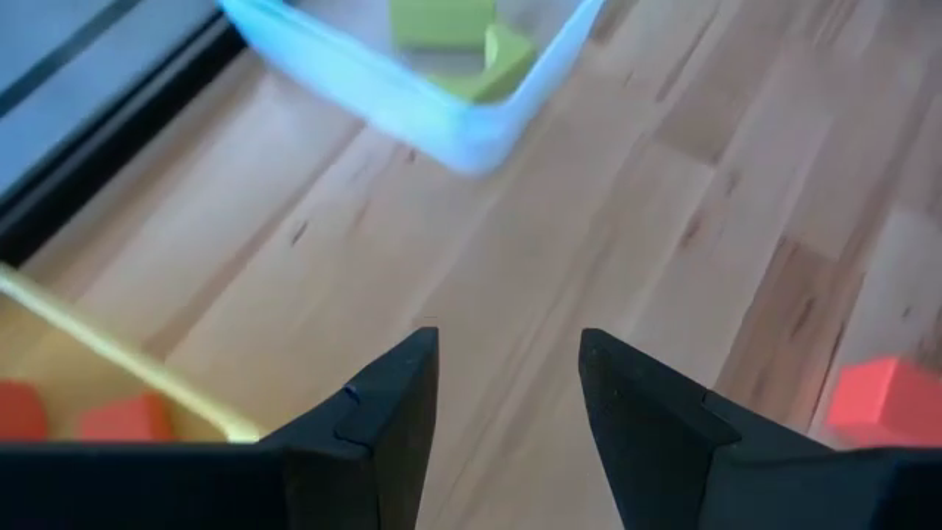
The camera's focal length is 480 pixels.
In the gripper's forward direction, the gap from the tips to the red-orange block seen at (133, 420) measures 7cm.
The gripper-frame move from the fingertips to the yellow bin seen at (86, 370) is 19cm to the left, 6cm down and 9cm forward.
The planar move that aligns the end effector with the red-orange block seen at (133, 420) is 15cm to the left and 7cm down.
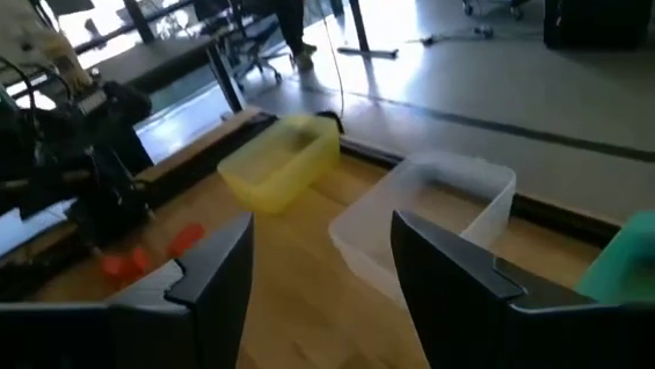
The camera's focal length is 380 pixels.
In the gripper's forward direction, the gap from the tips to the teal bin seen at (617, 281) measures 17cm.
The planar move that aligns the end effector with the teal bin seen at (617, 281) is 27cm to the right and 15cm down.
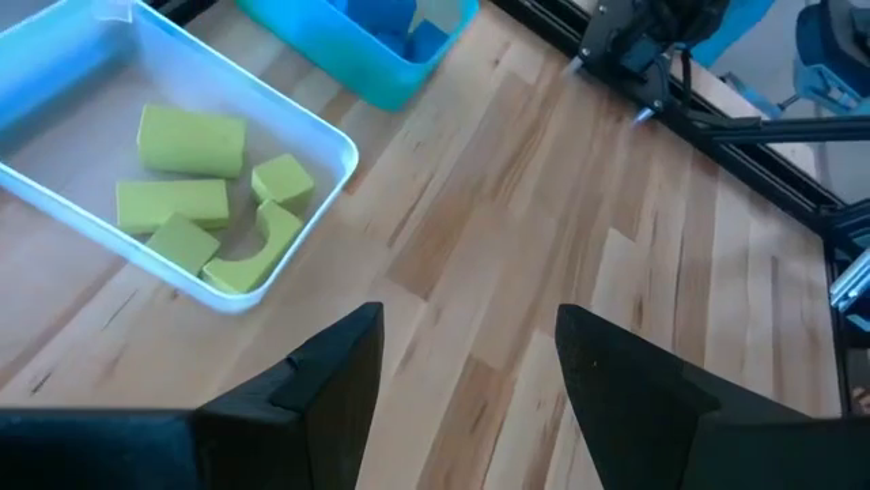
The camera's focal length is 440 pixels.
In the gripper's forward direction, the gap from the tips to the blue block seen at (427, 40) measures 35cm.
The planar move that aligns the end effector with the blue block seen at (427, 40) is 2cm to the left and 10cm up.
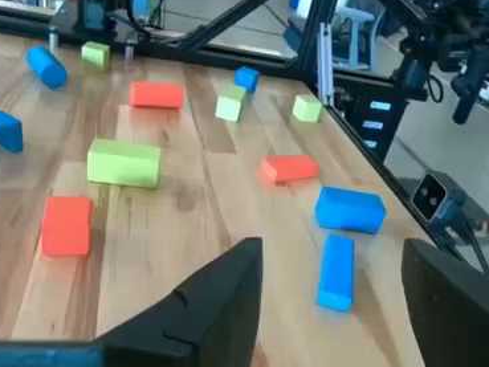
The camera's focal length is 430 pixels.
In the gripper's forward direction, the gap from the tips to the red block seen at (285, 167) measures 36cm.
